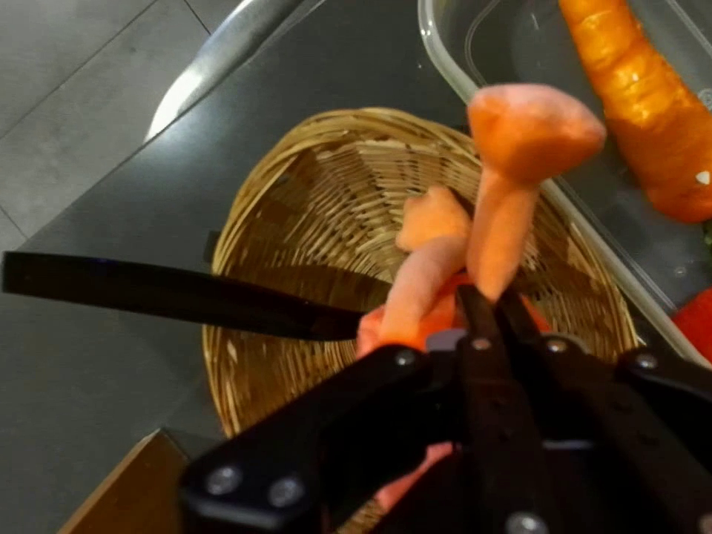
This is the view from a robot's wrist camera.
extra camera distance the point at [125, 255] compared to the toy carrot @ [658, 141]: 83 millimeters
nearest to cam (the dark-handled utensil @ [176, 292]|the point at [463, 364]): The point at [463, 364]
est. distance the toy carrot @ [658, 141] to the dark-handled utensil @ [176, 292]: 196 millimeters
straight-line distance the point at [10, 134] to the point at [650, 73]: 1200 millimeters
the point at [475, 237] camera distance: 157 millimeters
depth separation the point at [650, 73] to the point at [101, 207]: 81 millimeters
distance camera to the point at [10, 134]: 1099 millimeters
